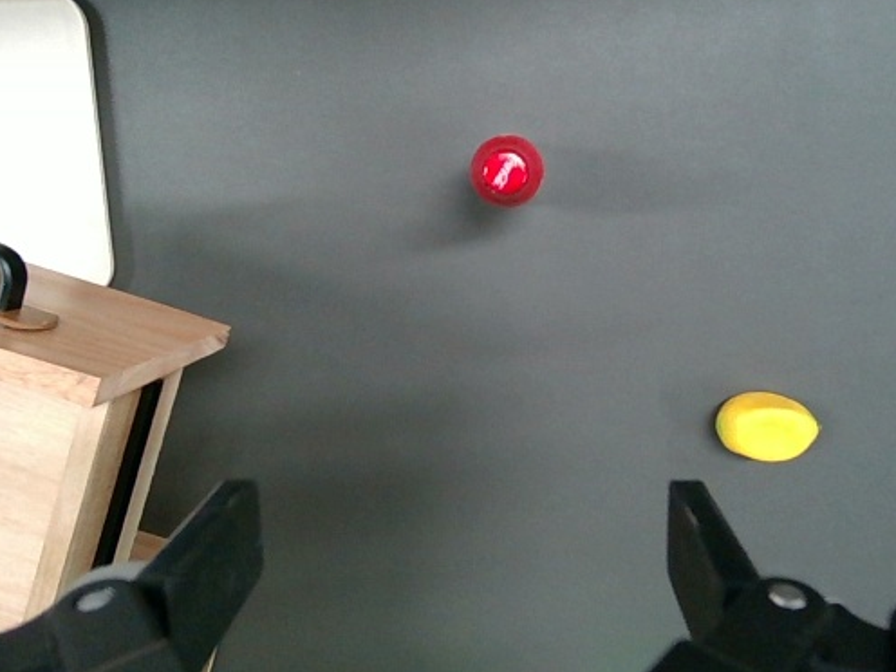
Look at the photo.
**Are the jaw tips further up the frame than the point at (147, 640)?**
yes

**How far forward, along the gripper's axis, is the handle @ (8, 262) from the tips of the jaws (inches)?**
7.6

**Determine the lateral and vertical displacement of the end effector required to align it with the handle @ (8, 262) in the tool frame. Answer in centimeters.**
23.6 left, then 2.5 up

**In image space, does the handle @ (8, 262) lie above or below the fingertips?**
above

